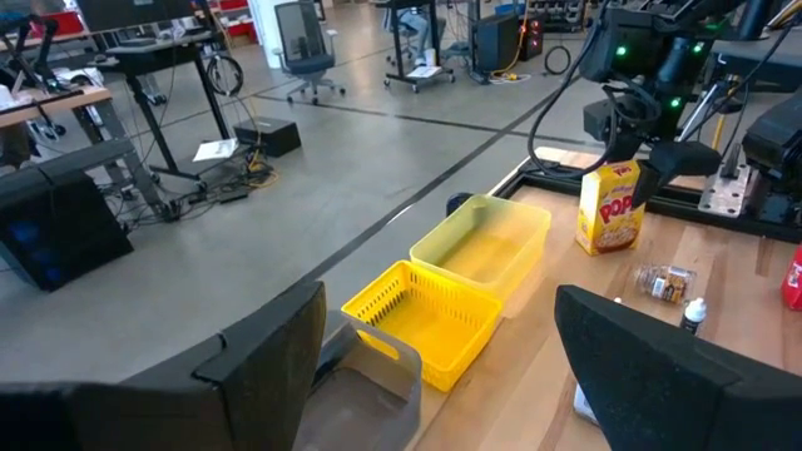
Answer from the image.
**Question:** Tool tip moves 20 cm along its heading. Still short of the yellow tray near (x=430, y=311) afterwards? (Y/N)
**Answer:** Y

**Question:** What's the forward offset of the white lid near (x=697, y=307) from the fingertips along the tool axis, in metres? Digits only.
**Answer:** 0.280

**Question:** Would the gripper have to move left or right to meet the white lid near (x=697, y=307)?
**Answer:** right

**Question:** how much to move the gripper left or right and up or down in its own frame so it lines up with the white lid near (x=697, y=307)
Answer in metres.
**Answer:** 0.302 right and 0.170 down

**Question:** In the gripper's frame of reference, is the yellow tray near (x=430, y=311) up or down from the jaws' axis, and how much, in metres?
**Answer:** 0.221 down

